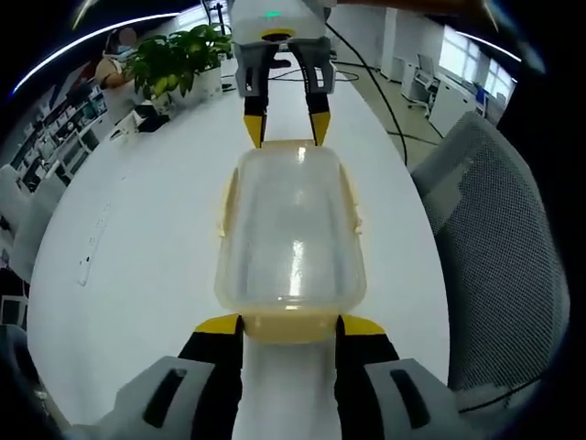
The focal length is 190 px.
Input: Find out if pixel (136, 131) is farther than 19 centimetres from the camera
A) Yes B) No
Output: A)
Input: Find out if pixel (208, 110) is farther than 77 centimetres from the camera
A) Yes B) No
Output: B)
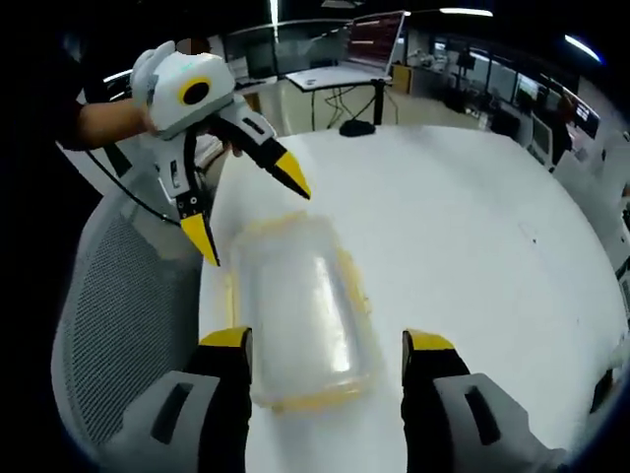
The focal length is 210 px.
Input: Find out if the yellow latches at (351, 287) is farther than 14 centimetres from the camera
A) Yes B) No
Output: A)
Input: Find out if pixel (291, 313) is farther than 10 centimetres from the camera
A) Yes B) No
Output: A)
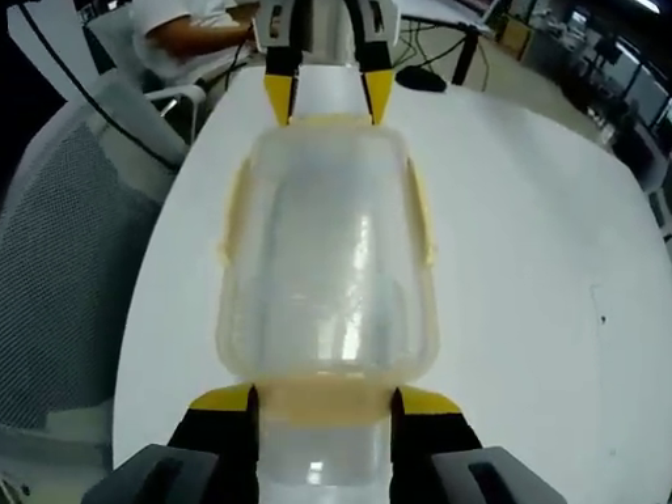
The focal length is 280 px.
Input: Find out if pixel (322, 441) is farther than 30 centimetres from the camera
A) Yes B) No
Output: B)
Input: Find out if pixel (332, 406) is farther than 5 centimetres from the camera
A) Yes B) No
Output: A)
